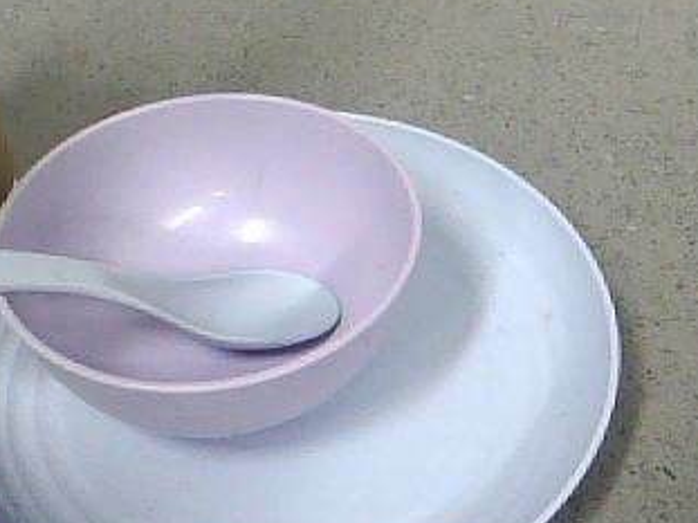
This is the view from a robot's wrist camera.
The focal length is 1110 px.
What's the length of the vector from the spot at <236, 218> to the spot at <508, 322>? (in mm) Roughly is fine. It's about 105mm.
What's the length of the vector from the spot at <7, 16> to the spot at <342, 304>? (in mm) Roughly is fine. It's about 267mm.
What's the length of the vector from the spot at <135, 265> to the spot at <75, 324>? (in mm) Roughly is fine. It's about 43mm.
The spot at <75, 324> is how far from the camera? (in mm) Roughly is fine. Roughly 359mm from the viewpoint.
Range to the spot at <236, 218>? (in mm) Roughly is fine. I'd say 406mm.
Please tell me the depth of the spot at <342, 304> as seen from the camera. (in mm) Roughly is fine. Estimated at 384mm.
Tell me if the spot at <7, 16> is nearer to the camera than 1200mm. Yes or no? Yes.
